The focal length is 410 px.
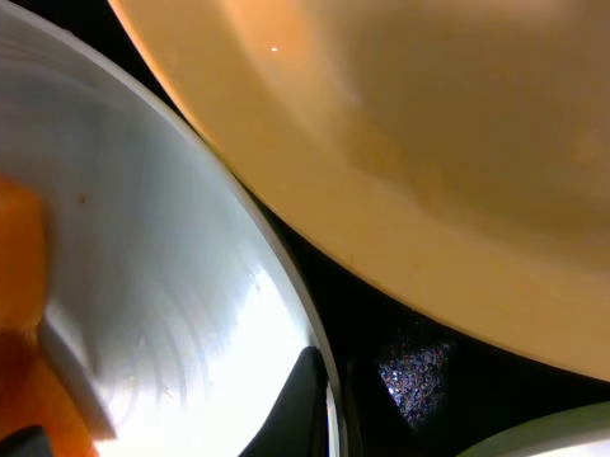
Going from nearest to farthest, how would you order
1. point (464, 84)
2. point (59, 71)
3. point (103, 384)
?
point (464, 84) → point (59, 71) → point (103, 384)

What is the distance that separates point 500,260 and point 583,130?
0.028m

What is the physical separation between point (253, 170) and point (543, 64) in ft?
0.187

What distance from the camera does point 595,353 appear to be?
2.82 inches

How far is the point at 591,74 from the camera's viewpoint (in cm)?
6.7

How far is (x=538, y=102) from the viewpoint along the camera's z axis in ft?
0.235

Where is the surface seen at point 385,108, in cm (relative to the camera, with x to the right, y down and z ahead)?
(1.6, -2.4, 8.0)

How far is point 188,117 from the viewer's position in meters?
0.085

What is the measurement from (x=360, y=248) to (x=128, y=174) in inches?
2.30

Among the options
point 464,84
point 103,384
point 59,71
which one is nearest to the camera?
point 464,84

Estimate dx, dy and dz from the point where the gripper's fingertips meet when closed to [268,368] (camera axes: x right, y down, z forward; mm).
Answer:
(-13, 0, 8)

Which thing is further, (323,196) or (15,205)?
(15,205)

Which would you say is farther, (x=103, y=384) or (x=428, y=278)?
(x=103, y=384)

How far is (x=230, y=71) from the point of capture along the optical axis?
0.084 meters

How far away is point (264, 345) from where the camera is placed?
0.332ft

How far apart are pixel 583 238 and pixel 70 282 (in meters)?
0.125

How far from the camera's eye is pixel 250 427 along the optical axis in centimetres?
10.7

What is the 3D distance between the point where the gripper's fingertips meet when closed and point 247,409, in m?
0.026

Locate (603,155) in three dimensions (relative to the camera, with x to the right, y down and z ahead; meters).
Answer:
(0.054, -0.013, 0.072)

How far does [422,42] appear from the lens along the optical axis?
0.238ft

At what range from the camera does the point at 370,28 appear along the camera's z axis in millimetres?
74

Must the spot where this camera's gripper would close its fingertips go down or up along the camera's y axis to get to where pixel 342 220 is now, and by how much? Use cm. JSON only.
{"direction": "up", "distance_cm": 3.6}

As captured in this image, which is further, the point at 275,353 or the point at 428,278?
the point at 275,353

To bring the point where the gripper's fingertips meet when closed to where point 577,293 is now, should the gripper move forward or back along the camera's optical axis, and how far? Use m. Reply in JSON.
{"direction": "back", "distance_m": 0.020}

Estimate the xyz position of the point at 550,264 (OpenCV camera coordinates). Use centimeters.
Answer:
(4.8, 0.7, 7.7)

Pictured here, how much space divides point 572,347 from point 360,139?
5.6 cm

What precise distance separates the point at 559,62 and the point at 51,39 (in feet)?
0.342
